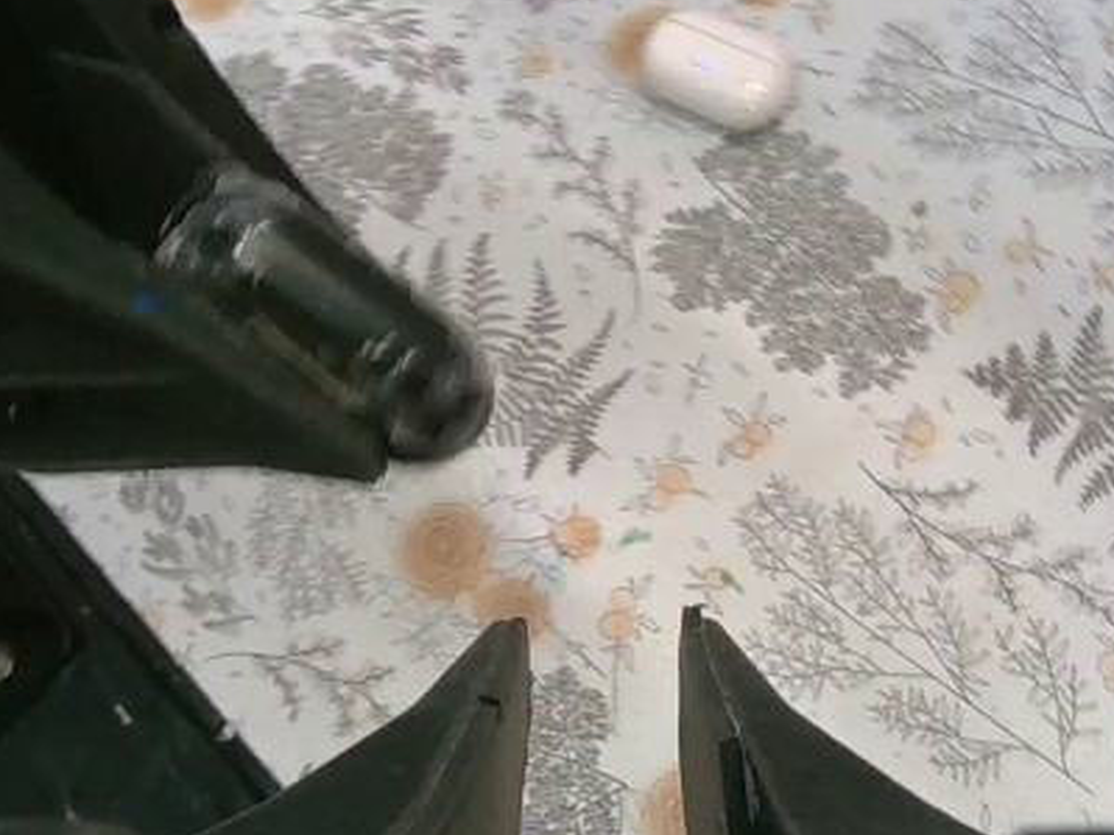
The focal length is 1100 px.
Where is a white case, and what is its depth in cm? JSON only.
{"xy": [716, 65], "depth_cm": 44.2}
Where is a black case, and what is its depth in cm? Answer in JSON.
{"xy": [328, 347], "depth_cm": 19.4}
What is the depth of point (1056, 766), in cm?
36.8
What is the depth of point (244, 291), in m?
0.191
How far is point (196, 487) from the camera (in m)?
0.486
